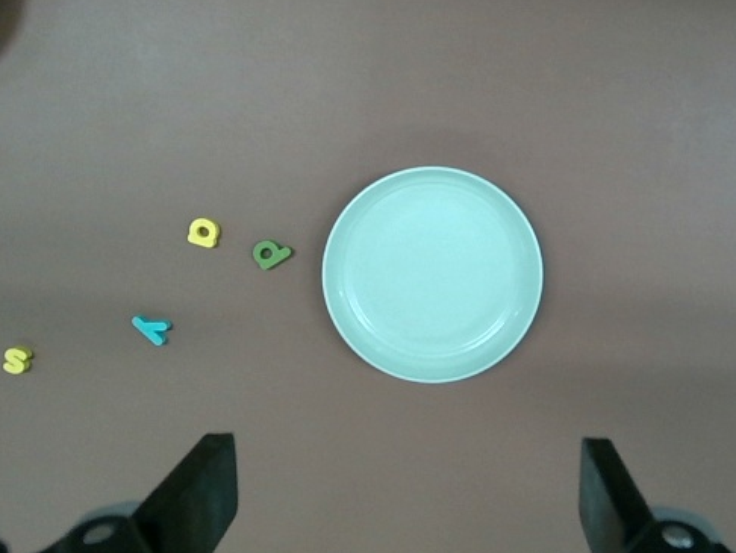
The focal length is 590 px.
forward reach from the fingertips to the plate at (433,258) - 388 mm.
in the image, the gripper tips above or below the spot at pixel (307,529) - Above.
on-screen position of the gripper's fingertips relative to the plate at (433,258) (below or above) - Below.
